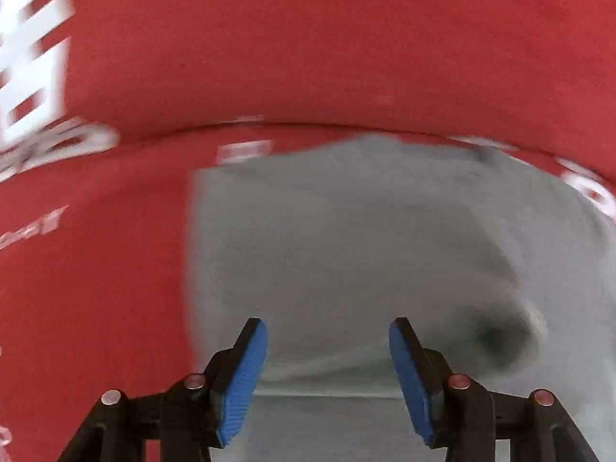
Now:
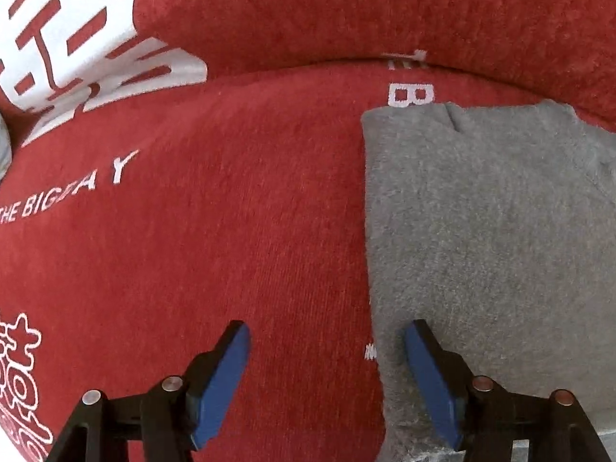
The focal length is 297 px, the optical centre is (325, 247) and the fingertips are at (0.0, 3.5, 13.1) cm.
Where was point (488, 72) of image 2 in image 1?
[311, 121]
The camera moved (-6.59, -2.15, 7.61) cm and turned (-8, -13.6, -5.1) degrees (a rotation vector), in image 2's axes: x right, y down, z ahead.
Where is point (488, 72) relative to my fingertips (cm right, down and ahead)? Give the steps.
Match in image 1: (311, 121)
Lens distortion: too large to triangulate
Estimated depth ~ 18.4 cm
Right of the camera ~ 13.3 cm
Down from the camera ~ -14.3 cm
From the fingertips = (right, down, depth) - fingertips = (13.3, -14.3, 18.4) - (0.0, 3.5, 13.1) = (13.3, -17.8, 5.3) cm
Between the fingers? no
